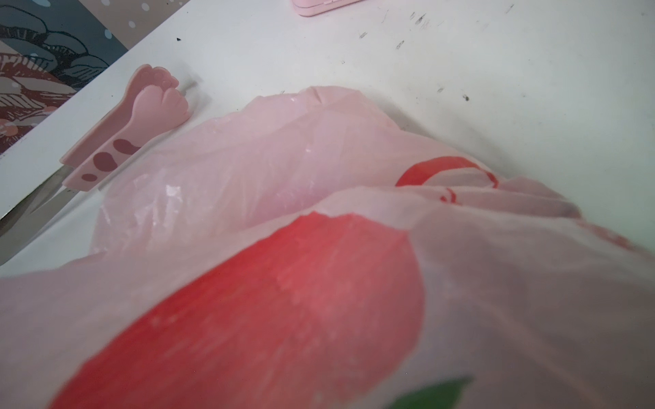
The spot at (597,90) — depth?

~203 millimeters.

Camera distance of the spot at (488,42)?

~226 millimeters.

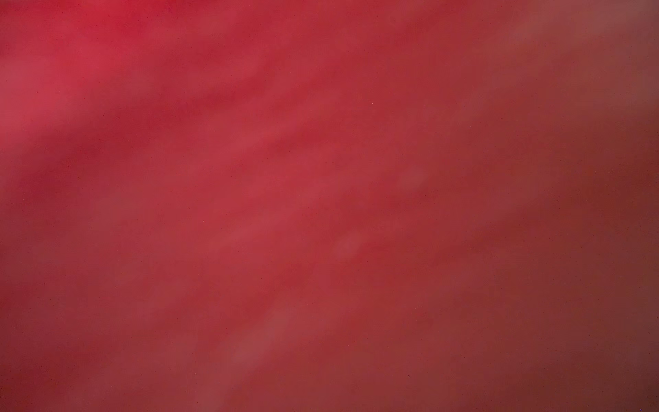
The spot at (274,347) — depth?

~16 millimeters.

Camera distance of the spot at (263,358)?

~16 millimeters.

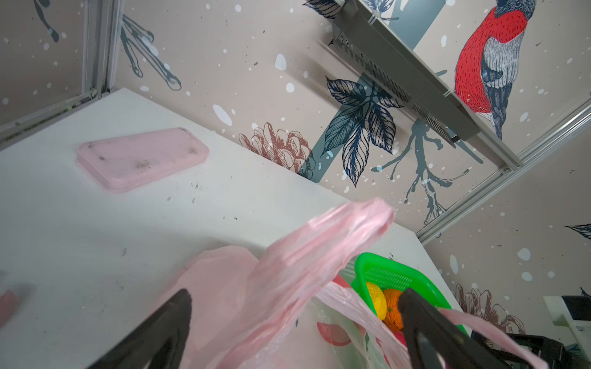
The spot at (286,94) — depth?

~568 millimeters.

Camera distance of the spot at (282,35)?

~493 millimeters.

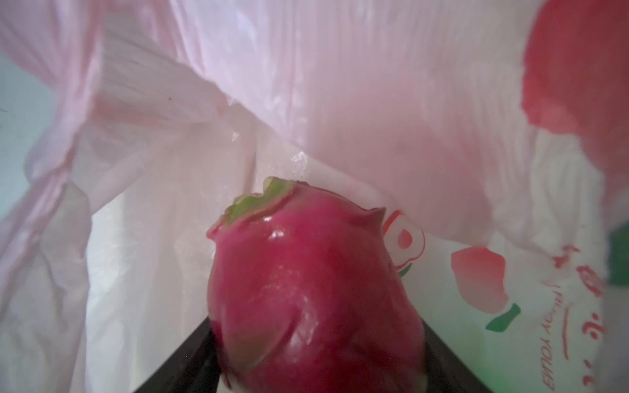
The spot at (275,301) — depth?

~66 millimeters.

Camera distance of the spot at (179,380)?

~62 millimeters.

